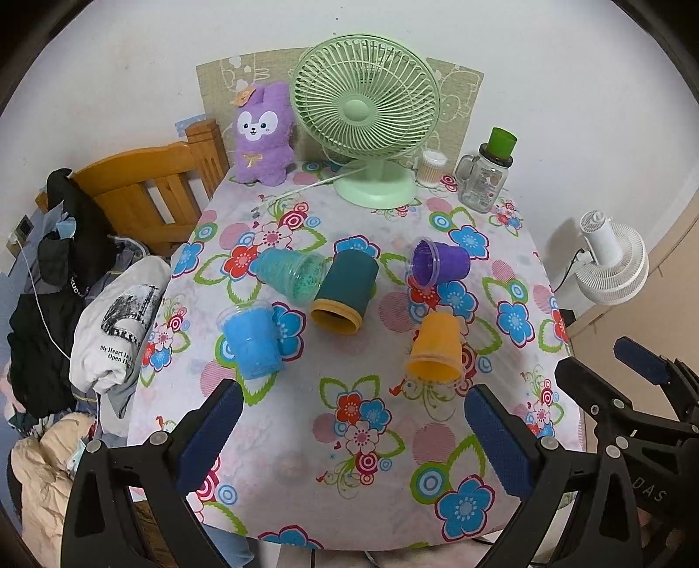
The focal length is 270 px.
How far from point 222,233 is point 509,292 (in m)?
0.530

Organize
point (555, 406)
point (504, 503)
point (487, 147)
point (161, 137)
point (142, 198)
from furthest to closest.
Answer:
point (142, 198) → point (161, 137) → point (487, 147) → point (555, 406) → point (504, 503)

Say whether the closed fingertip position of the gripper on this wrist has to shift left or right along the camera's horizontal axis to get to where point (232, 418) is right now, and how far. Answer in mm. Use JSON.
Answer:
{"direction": "left", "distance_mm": 50}

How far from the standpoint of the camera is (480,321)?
38.2 cm

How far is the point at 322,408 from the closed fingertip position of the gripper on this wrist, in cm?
20.8

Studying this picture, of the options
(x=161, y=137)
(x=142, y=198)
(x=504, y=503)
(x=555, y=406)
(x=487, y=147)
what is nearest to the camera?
(x=504, y=503)

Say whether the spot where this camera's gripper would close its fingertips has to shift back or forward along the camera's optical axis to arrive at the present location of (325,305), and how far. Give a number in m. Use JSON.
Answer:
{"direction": "forward", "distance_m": 0.191}

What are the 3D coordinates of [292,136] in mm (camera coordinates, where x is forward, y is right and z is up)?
(515, -136, 383)

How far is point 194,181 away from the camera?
0.594 metres

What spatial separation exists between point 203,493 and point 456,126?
31.53 inches

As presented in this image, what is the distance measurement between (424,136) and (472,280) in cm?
24.5

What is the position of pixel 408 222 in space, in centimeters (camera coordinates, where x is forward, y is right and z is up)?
(47.9, 10.6, 15.3)

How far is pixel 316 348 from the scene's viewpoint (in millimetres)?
352

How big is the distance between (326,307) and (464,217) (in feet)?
1.211

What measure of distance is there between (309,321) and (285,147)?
1.201 ft

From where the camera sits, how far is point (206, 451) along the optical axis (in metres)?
0.074

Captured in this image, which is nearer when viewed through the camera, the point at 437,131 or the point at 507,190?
the point at 437,131

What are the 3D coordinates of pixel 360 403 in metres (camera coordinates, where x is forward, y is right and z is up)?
(0.319, 0.010, -0.123)

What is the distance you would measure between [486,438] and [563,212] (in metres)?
0.893

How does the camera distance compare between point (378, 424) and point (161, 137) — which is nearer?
point (378, 424)

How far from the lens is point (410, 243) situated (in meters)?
0.452

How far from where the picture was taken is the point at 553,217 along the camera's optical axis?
64.9 centimetres

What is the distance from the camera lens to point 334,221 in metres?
0.472

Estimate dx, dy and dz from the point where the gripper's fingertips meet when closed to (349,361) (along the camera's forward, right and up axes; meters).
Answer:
(0.215, -0.003, -0.039)

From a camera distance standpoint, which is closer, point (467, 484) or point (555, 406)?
point (467, 484)

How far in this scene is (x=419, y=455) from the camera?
0.286 metres

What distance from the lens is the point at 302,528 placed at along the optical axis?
233 millimetres
